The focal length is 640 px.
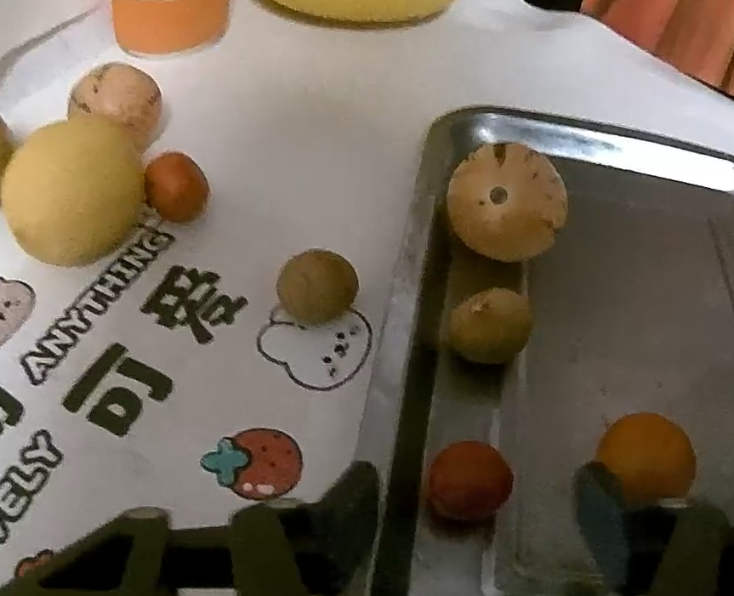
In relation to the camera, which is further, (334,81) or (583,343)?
(334,81)

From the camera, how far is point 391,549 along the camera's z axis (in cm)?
16.9

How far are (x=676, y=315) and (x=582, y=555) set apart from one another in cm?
12.6

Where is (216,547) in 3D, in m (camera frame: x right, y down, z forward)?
(-0.025, 0.039, 0.092)

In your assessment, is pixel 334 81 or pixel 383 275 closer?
pixel 383 275

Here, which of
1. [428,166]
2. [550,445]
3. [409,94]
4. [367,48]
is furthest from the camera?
[367,48]

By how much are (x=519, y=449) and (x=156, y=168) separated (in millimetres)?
180

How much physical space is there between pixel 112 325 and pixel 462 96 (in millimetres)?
251

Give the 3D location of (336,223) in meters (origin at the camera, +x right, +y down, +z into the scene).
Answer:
(-0.014, -0.033, 0.277)

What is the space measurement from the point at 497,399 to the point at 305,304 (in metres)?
0.08

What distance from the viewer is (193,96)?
0.34 metres

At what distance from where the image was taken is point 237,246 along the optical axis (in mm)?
260

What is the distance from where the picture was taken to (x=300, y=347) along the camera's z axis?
0.23 metres

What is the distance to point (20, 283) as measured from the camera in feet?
0.76

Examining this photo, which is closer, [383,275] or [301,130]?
[383,275]

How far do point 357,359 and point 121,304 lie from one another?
0.09 m

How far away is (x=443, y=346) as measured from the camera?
23.3 cm

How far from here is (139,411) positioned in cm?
20.0

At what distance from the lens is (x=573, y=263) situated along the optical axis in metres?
0.27

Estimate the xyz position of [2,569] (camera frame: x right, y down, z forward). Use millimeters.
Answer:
(-114, 78, 155)

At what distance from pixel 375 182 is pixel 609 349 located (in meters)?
0.14

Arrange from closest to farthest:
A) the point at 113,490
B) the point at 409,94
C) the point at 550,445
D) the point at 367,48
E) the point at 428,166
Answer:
the point at 113,490 < the point at 550,445 < the point at 428,166 < the point at 409,94 < the point at 367,48

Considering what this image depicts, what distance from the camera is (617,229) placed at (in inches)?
11.34
